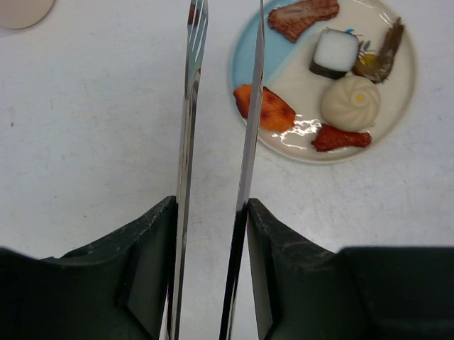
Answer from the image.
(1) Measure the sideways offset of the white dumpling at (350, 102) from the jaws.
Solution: Right 13.5 cm
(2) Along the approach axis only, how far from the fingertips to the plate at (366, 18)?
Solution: ~26.2 cm
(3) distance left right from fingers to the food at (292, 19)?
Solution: Right 8.5 cm
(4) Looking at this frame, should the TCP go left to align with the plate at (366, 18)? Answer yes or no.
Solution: No
